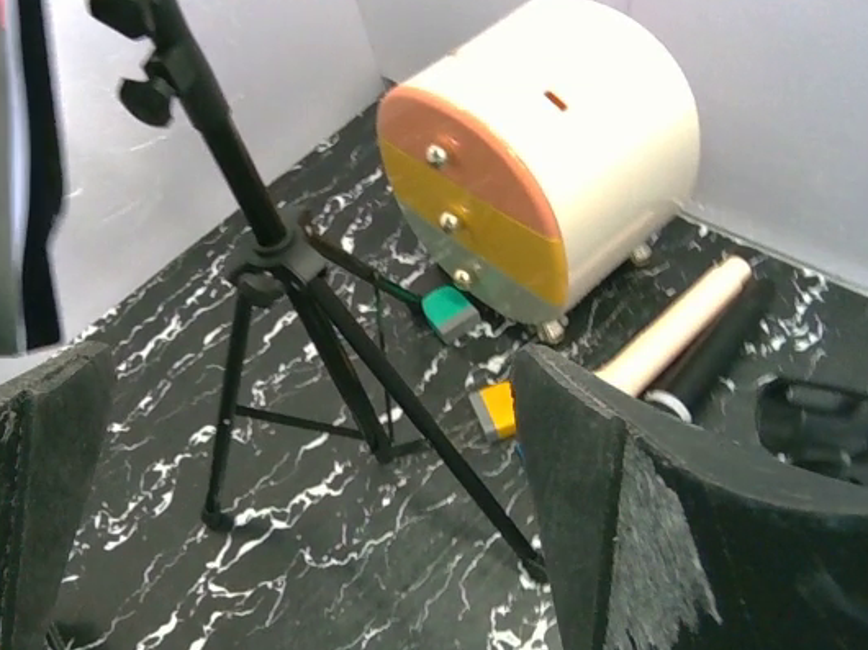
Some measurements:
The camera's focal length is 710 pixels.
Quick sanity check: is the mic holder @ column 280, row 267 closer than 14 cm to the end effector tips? no
